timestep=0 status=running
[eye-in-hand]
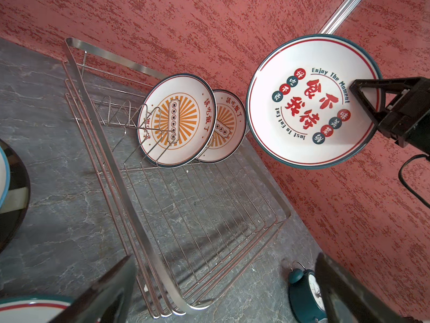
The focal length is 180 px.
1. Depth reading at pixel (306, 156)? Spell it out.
Twenty-eight centimetres.
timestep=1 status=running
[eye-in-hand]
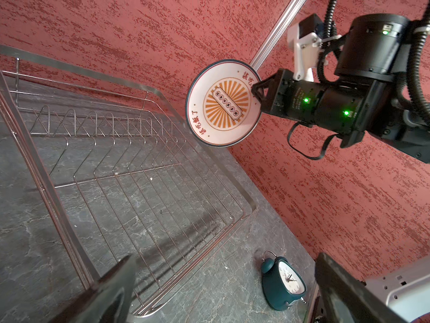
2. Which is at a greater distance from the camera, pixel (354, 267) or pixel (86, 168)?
Pixel (354, 267).
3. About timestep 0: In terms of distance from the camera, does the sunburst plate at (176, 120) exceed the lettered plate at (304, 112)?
Yes.
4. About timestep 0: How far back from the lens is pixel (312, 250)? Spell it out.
Fifty-seven centimetres.
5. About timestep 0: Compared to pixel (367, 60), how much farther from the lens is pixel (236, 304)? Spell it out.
Five centimetres.
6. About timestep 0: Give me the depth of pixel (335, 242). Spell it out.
Sixty-five centimetres.
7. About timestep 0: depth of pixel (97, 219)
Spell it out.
Twenty-six centimetres.
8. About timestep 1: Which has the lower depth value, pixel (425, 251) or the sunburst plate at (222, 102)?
The sunburst plate at (222, 102).
